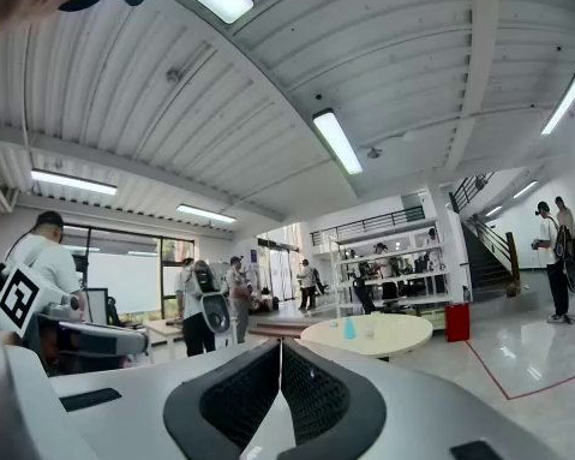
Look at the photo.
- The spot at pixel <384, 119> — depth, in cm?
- About 191.5 cm
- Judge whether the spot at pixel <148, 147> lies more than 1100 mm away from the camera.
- Yep
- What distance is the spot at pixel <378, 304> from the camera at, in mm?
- About 2656 mm
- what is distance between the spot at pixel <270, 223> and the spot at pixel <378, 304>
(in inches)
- About 127.5 in
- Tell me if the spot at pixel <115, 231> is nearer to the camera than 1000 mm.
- Nope
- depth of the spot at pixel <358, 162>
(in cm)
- About 217.0 cm
